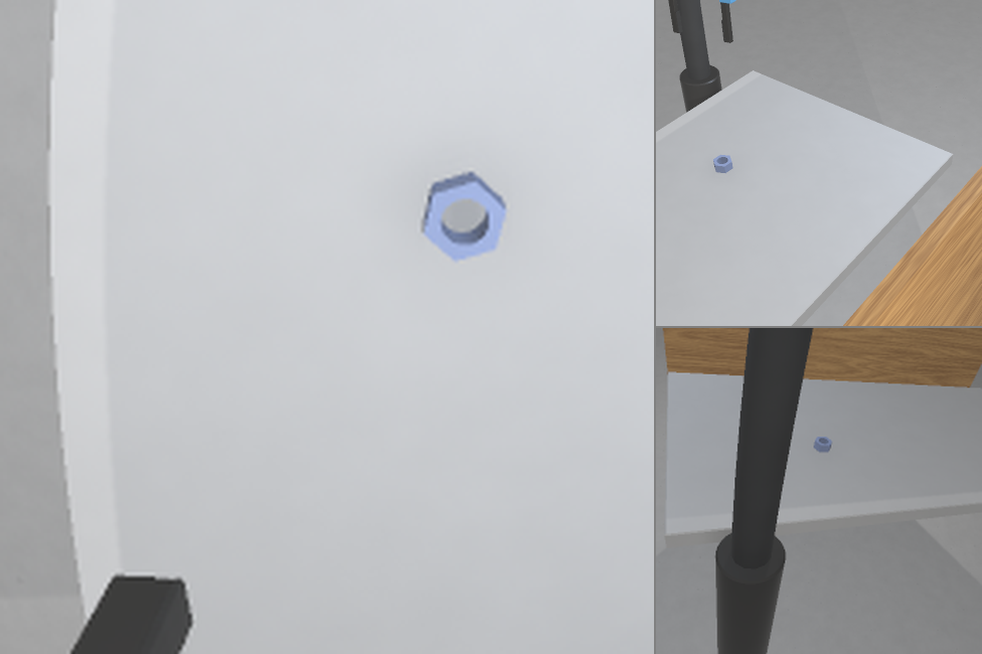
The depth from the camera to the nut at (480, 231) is 36.2 cm.
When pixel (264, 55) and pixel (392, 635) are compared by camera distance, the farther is pixel (392, 635).
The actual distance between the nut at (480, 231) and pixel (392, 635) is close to 26.0 cm.
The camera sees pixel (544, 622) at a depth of 47.1 cm.
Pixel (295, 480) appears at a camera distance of 43.7 cm.
